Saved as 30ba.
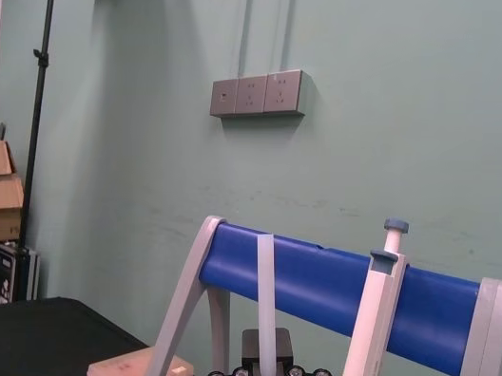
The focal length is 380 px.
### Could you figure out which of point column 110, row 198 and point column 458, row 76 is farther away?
point column 110, row 198

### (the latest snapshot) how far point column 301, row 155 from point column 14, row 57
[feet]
6.8 ft

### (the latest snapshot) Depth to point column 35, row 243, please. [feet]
5.7 ft

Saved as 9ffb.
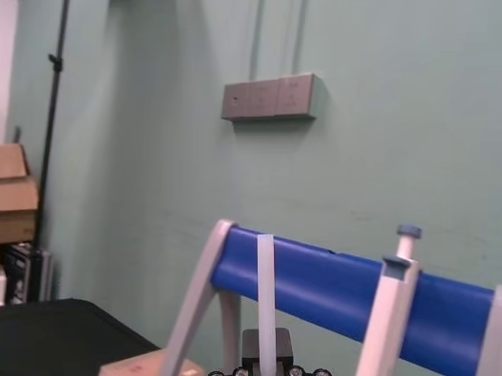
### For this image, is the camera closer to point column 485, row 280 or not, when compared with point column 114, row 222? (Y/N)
Y

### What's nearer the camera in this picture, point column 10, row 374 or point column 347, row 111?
point column 10, row 374

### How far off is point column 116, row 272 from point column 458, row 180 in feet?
3.7 ft

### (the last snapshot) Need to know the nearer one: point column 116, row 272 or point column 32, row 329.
point column 32, row 329

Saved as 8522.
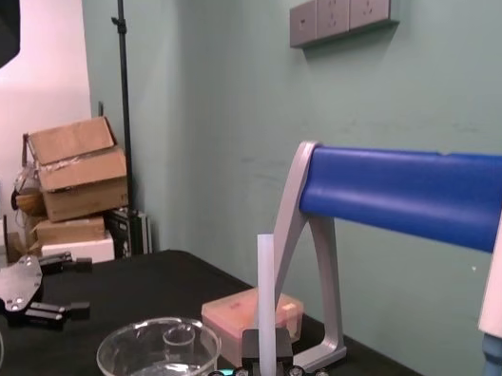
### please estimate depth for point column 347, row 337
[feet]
1.7 ft

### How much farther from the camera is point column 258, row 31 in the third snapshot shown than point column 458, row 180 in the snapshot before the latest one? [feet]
1.4 ft

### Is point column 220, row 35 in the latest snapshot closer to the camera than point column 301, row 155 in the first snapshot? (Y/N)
N

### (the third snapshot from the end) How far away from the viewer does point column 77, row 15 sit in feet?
5.3 ft

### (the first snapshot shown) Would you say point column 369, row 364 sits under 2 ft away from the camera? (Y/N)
Y

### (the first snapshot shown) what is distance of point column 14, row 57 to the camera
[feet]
7.0 ft

